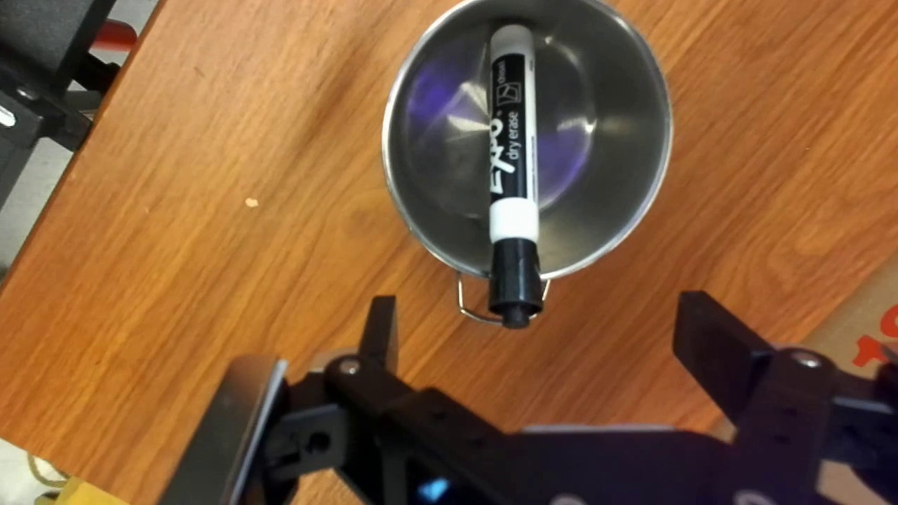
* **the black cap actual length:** 35mm
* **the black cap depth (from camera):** 188mm
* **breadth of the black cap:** 19mm
